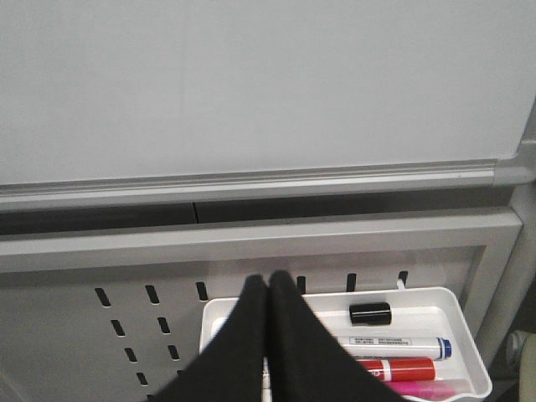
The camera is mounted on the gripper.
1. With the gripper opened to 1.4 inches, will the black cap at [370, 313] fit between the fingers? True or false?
true
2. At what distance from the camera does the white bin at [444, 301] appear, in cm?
About 33.3 centimetres from the camera.
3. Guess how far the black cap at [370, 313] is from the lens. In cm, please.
Approximately 33.0 centimetres.
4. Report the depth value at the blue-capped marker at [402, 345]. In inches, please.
Depth: 12.3 inches.
